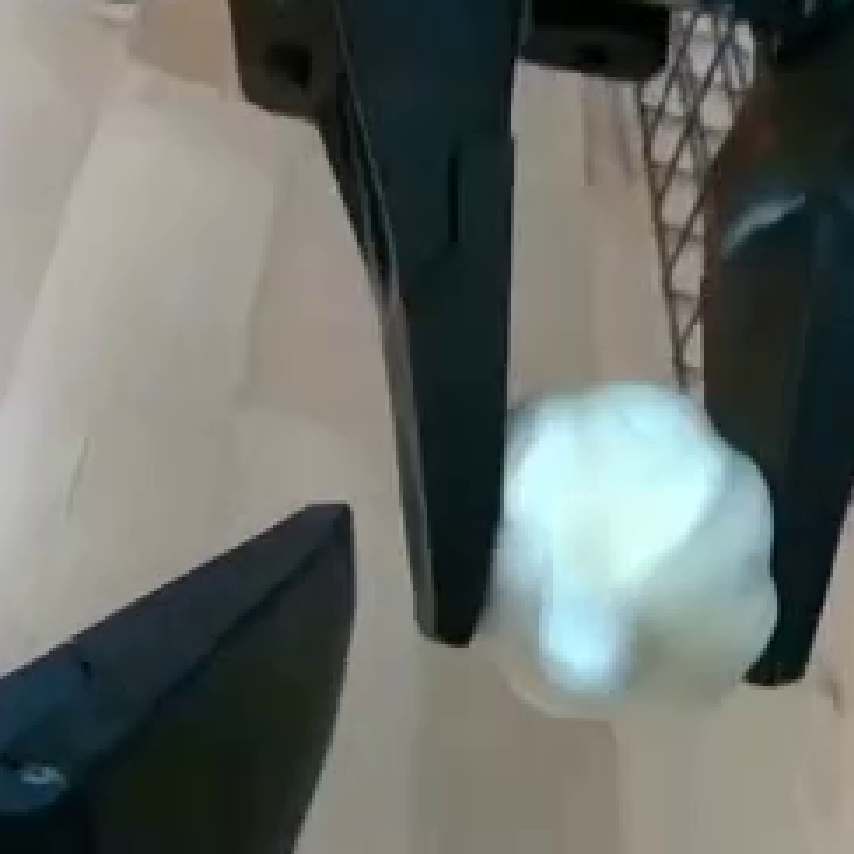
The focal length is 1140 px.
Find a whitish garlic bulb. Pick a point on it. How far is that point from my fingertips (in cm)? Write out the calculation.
Where the fingertips would meet: pixel (668, 549), depth ≈ 11.0 cm
Whitish garlic bulb: pixel (635, 603), depth ≈ 11.2 cm
Ahead = object depth − fingertip depth = 11.2 − 11.0 = 0.2 cm
Right of the fingertips ≈ -0.3 cm
Down from the fingertips ≈ 0.6 cm
Distance = √(ahead² + right² + down²) = √(0.2² + (-0.3)² + 0.6²) = 0.7 cm
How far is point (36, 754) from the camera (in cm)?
5.9
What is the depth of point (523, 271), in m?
0.316
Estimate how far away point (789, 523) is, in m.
0.123
